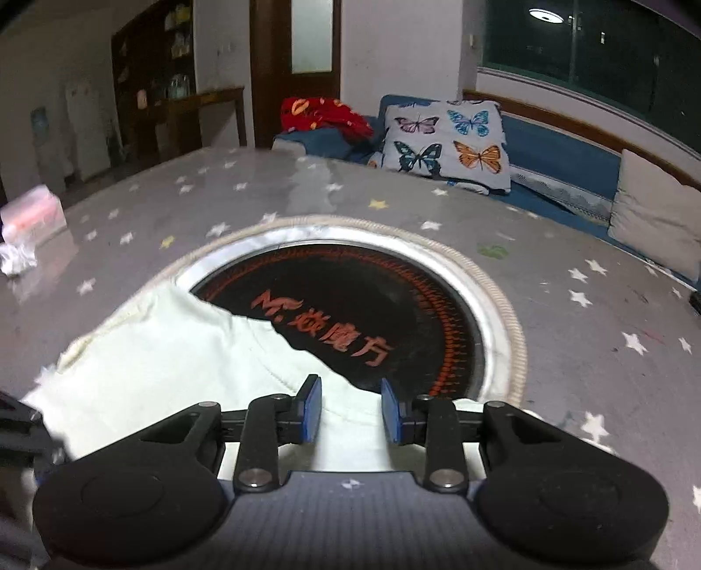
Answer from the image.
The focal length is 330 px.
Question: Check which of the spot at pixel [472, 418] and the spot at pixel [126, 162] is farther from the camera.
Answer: My answer is the spot at pixel [126, 162].

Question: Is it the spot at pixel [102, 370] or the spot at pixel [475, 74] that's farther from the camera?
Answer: I'd go with the spot at pixel [475, 74].

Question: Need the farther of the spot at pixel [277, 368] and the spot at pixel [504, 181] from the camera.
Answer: It would be the spot at pixel [504, 181].

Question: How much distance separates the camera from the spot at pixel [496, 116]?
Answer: It's about 1.27 m away.

